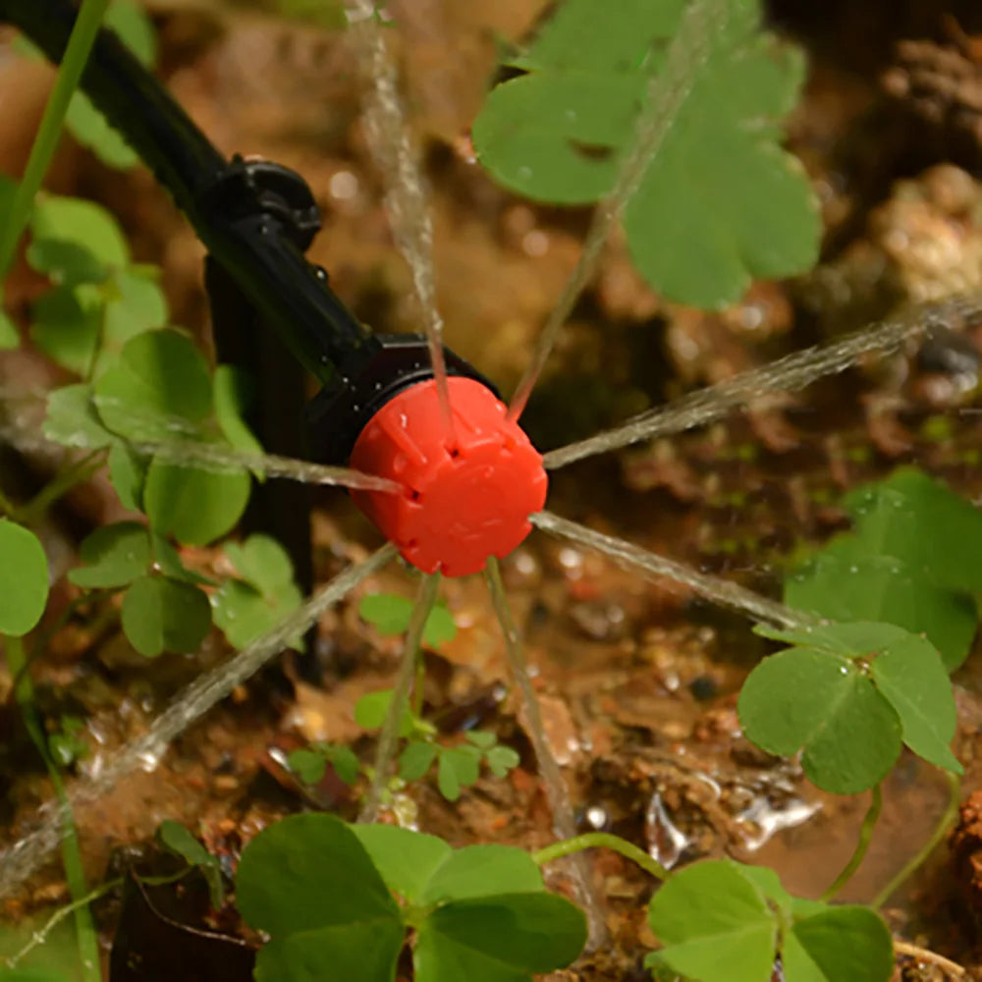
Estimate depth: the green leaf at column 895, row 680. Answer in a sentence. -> The distance between the lens and the green leaf at column 895, row 680 is 13.2 centimetres.
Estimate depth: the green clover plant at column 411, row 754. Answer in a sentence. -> The distance between the lens and the green clover plant at column 411, row 754 is 15.0 centimetres.
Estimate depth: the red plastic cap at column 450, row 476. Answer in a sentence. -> The distance between the lens and the red plastic cap at column 450, row 476 is 12.7 centimetres.
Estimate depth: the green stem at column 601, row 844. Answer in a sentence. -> The distance between the lens and the green stem at column 601, row 844 is 14.0 centimetres.
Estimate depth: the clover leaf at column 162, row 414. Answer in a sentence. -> The distance between the lens and the clover leaf at column 162, row 414 is 14.9 centimetres.
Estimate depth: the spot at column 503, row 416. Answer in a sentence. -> The distance between the lens and the spot at column 503, row 416 is 13.1 centimetres.
